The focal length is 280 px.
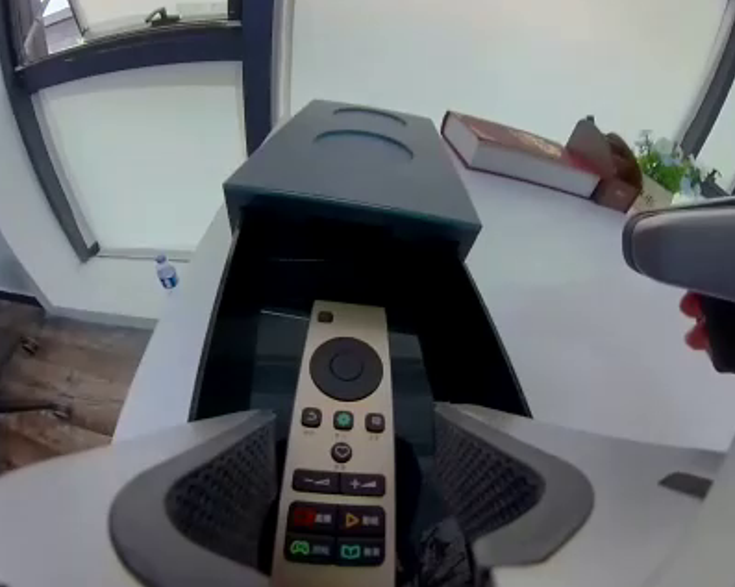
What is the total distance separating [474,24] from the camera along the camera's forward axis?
1.742 ft

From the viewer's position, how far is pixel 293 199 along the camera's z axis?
0.462ft

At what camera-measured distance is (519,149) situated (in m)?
0.371

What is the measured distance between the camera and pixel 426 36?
21.98 inches

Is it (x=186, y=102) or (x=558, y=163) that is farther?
(x=186, y=102)

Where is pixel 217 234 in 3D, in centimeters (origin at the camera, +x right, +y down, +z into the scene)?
(-12.3, -4.8, 20.8)

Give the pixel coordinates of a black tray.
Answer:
(239, 362)

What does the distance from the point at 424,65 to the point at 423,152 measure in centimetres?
65.6

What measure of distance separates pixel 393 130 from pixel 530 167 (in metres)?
0.277

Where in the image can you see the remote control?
(339, 436)

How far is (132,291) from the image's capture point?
0.903 metres

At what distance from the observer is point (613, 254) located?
12.12 inches

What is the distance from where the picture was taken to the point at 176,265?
101.0 centimetres

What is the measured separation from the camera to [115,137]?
651 mm

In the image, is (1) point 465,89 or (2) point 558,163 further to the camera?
(1) point 465,89

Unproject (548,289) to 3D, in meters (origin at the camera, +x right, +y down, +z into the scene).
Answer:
(0.166, -0.002, 0.232)

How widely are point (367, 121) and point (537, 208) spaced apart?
261 millimetres

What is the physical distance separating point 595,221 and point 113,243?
5.392 feet

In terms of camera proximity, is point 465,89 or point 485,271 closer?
point 485,271
